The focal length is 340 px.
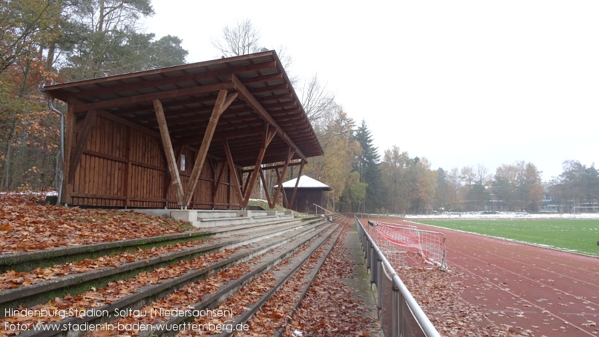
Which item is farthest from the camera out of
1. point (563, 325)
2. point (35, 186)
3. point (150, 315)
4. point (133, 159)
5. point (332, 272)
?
point (35, 186)

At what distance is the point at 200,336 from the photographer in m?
3.49

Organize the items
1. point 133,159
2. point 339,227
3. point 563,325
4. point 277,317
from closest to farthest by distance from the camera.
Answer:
point 277,317 < point 563,325 < point 133,159 < point 339,227

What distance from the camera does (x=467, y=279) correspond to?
32.1 feet

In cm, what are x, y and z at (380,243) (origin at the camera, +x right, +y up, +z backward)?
(345, -318, -1431)

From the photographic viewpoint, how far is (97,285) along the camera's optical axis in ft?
12.3

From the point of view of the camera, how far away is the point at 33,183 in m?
20.6

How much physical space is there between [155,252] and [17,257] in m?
2.03

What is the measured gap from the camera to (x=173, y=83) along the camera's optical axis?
9398 millimetres

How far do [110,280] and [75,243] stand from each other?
1.04 metres

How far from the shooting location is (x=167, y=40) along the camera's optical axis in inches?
1399

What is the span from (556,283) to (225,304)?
979 cm

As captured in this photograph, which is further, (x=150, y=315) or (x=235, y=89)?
(x=235, y=89)

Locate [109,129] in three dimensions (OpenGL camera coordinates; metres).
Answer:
(-5.95, 1.21, -10.53)

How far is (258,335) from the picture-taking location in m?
3.93

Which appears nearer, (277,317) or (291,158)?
(277,317)

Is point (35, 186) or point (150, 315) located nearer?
point (150, 315)

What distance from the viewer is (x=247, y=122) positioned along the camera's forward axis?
48.5 ft

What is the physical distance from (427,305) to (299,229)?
10.1 meters

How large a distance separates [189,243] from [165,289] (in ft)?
8.77

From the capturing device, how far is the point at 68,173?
8969 mm

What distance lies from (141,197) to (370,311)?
30.3ft

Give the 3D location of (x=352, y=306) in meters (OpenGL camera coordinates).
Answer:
(0.97, -2.53, -6.16)
